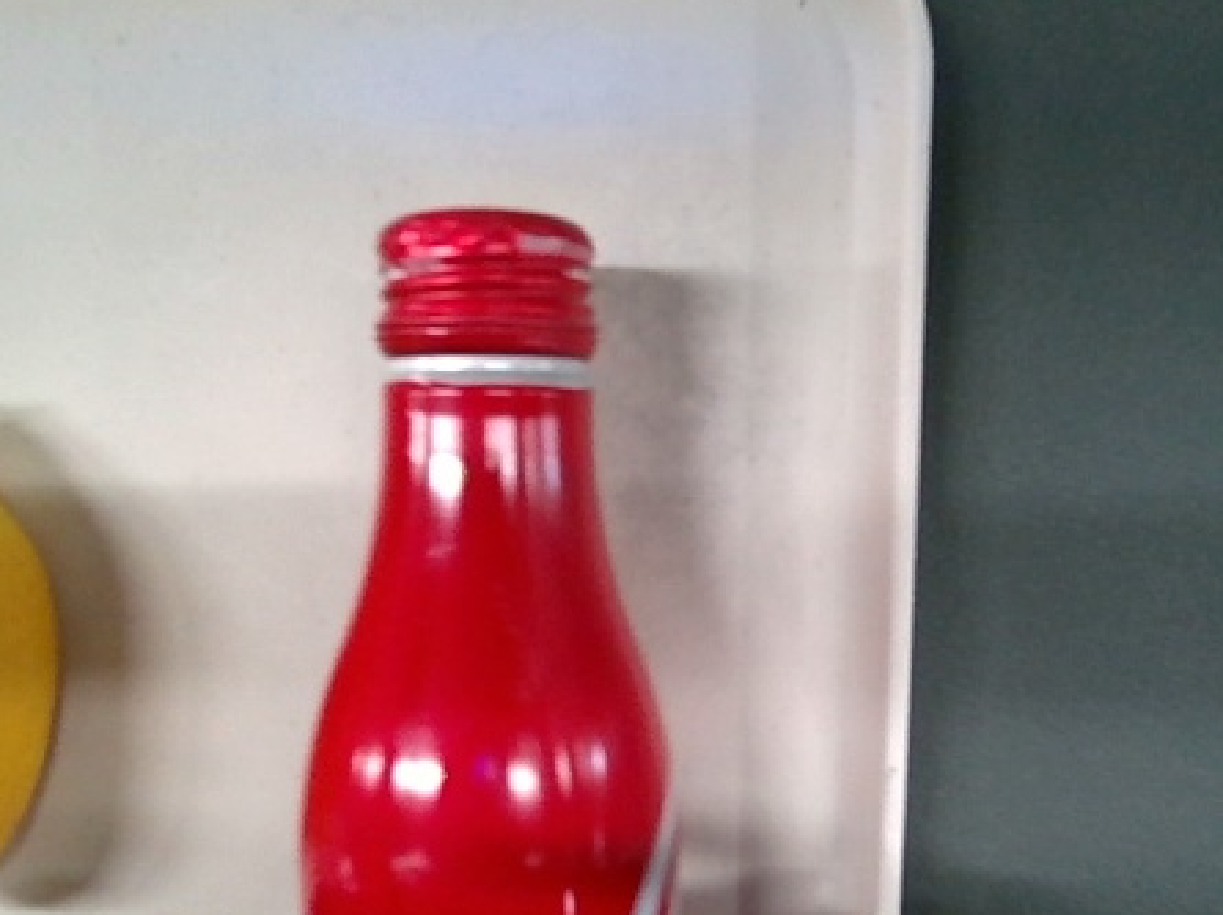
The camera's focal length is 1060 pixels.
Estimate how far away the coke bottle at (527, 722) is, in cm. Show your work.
True size ≈ 4.4 cm
Edge pixels: (320, 722), (658, 722)
Apparent size = 658 − 320 = 338 px
Distance = focal length × true size ÷ apparent size = 1060 × 4.4 ÷ 338 = 13.8 cm
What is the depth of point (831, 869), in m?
0.17
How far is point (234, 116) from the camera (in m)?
0.17
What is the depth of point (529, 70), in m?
0.17
